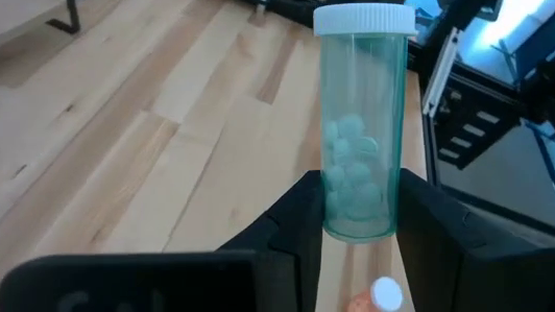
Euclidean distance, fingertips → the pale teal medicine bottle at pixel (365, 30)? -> Roughly 5.2 cm.
